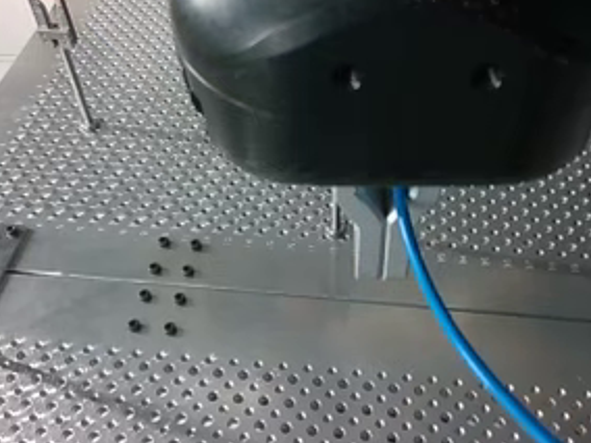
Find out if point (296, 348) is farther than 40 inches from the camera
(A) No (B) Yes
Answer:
A
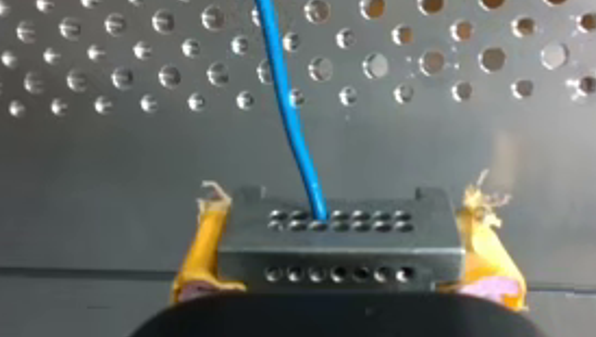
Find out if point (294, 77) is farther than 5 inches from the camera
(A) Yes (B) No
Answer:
A
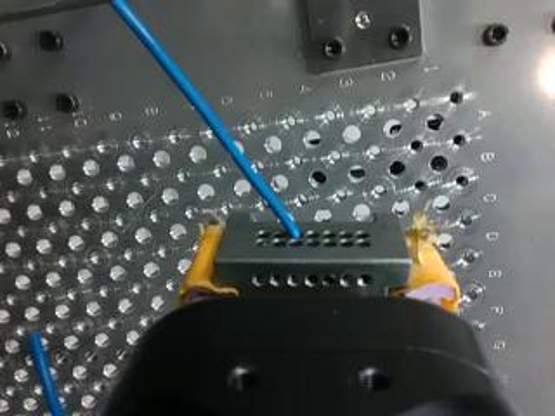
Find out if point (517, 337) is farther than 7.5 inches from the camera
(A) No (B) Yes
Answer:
B
